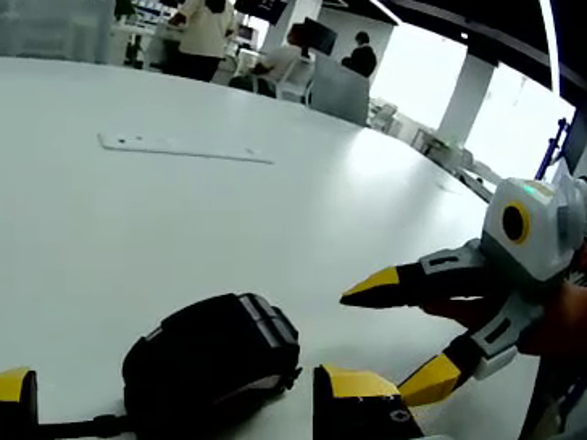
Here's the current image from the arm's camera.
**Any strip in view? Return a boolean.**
true

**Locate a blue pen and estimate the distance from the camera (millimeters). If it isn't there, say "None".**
None

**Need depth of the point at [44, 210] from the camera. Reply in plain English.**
241 mm from the camera.

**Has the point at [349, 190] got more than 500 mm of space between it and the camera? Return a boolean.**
true

